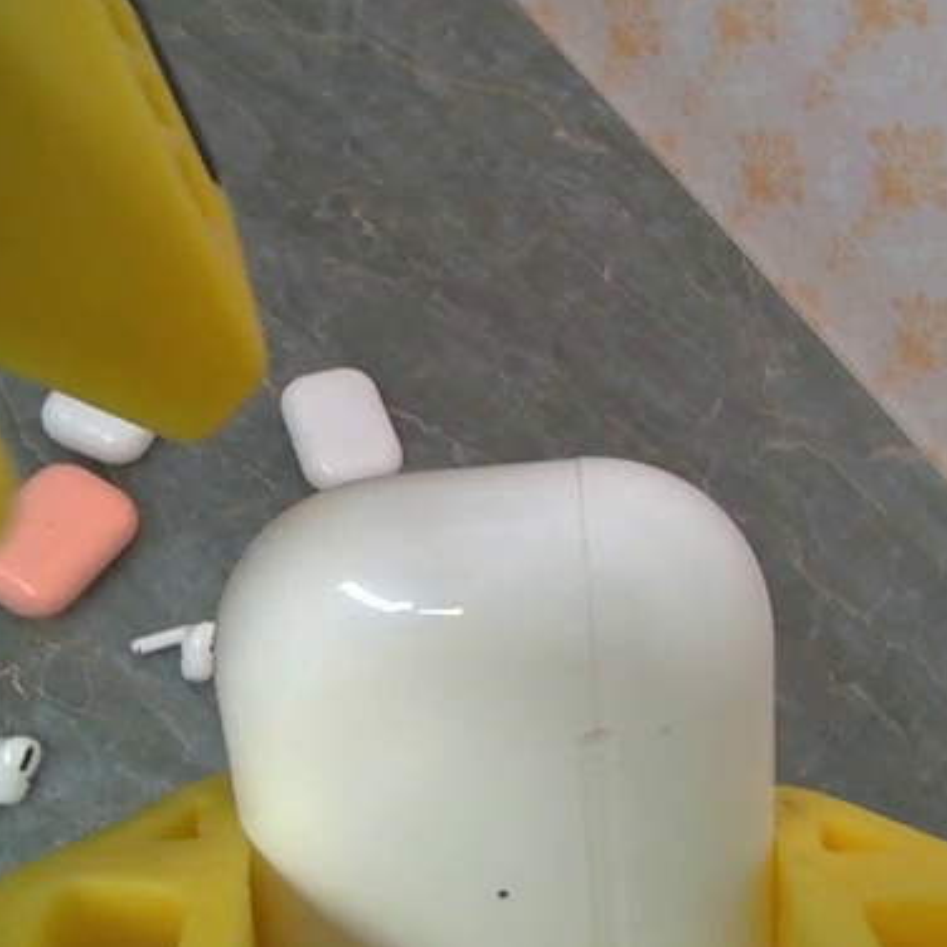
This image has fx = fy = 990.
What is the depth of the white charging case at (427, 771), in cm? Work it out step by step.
Real span ~ 4.1 cm
Opposite edges: (232, 771), (771, 771)
Span in the image = 771 - 232 = 539 px
Distance from the camera = focal length * real span / span in the image = 990 * 4.1 / 539 = 7.5 cm
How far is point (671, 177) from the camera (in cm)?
63.3
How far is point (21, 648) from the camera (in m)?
0.360
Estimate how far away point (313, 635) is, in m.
0.071
